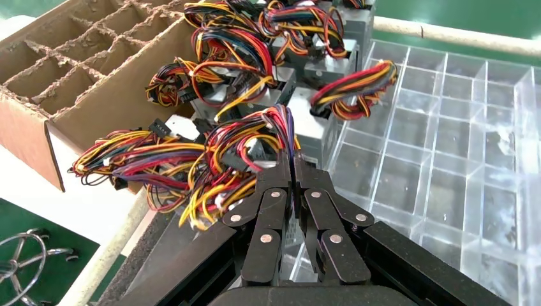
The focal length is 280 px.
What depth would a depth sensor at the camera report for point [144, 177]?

30.0 centimeters

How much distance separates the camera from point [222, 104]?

39.5 centimeters

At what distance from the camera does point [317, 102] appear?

35.1 centimeters

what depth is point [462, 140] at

48.8 centimeters

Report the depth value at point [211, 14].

44.2 centimeters

